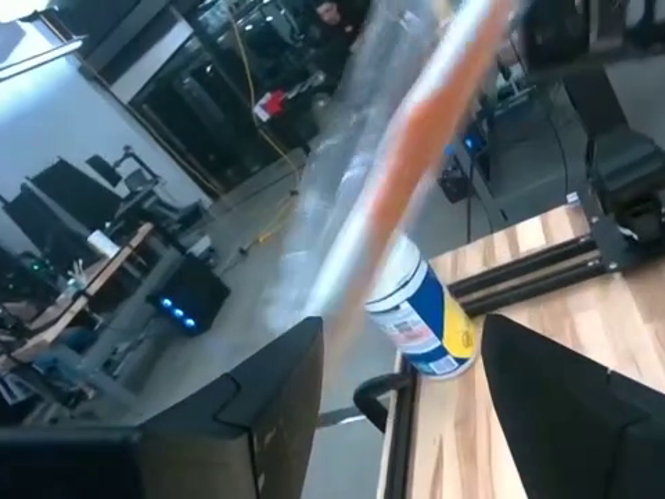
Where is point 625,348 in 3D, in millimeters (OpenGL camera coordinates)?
(343, -116, -495)

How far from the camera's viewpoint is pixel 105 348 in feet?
11.097

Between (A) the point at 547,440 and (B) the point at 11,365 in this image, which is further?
(B) the point at 11,365

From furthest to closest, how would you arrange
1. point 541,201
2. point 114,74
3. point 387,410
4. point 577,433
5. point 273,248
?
1. point 114,74
2. point 273,248
3. point 541,201
4. point 387,410
5. point 577,433

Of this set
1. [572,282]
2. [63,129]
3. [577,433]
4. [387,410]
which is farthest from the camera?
[63,129]

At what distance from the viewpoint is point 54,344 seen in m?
3.145

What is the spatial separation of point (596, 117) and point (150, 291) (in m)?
3.691

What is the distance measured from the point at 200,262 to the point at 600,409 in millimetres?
4089

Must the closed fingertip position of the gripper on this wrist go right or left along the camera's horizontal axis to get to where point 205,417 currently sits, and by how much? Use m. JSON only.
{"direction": "left", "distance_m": 0.035}

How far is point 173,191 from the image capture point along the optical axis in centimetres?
533.2

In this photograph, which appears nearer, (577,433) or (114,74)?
(577,433)

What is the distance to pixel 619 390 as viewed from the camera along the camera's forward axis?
0.065 m

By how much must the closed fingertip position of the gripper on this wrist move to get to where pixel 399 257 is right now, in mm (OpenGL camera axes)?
(67, 10, -452)

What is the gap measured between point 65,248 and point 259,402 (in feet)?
14.135

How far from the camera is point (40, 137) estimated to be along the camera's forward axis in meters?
4.501

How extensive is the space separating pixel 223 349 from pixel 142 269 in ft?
3.451

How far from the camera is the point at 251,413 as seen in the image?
6.2cm

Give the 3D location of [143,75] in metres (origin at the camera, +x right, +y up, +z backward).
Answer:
(-2.069, 1.916, -5.111)

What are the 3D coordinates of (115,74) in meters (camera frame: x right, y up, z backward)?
(-2.379, 1.935, -5.141)

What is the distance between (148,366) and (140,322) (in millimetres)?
477

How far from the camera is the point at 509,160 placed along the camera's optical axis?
2.244 m

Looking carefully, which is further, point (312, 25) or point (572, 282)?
point (312, 25)

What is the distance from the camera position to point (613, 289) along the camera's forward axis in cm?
56.5

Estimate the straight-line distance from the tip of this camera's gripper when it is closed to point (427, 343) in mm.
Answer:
509

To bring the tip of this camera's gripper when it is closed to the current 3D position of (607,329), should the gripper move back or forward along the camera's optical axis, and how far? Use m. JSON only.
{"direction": "forward", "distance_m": 0.420}

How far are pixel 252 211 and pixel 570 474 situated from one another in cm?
546.6

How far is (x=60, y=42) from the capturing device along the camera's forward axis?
4926mm
